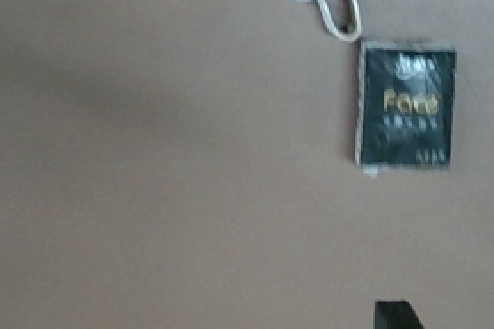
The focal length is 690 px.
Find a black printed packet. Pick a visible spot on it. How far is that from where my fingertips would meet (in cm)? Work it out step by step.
Where the fingertips would meet: pixel (172, 315), depth: about 16.4 cm
Black printed packet: pixel (404, 79), depth: about 39.3 cm
Forward = object depth - fingertip depth = 39.3 - 16.4 = 22.9 cm
Right of the fingertips: about 11.7 cm
Down from the fingertips: about -5.2 cm
Straight-line distance = sqrt(forward^2 + right^2 + down^2) = sqrt(22.9^2 + 11.7^2 + (-5.2)^2) = 26.2 cm
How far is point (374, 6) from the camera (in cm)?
41.2
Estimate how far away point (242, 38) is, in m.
0.417
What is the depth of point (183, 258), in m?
0.440
